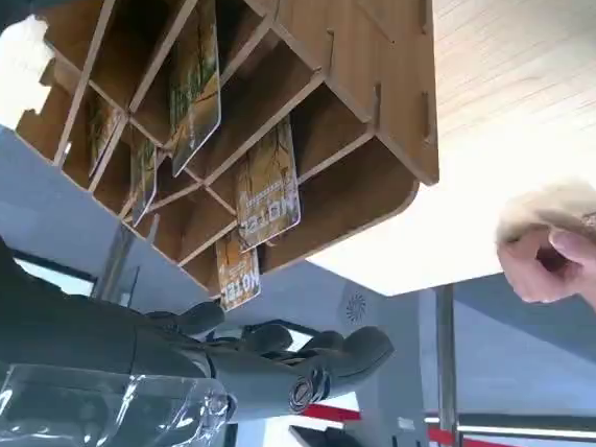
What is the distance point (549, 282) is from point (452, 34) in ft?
0.930

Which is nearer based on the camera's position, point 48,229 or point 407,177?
point 407,177

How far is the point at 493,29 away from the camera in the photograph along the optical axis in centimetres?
25.3

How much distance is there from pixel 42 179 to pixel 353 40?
217.4 centimetres

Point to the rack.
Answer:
(328,90)

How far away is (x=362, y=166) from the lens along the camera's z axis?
0.201 meters

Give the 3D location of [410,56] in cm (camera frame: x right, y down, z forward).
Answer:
(4.7, -6.9, 18.9)

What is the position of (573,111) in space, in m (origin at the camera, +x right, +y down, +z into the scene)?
(0.181, -0.074, 0.303)

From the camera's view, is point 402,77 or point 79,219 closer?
point 402,77

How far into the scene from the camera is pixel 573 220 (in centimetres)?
43.0

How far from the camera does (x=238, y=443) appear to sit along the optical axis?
3.572m

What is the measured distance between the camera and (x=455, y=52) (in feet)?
0.887

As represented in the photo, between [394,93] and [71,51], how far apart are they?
152mm

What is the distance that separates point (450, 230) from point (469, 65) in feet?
0.742

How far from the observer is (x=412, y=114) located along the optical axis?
17.5cm

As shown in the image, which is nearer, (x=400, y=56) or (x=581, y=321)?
(x=400, y=56)

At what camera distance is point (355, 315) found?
4.950 ft

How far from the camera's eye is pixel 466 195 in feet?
1.343
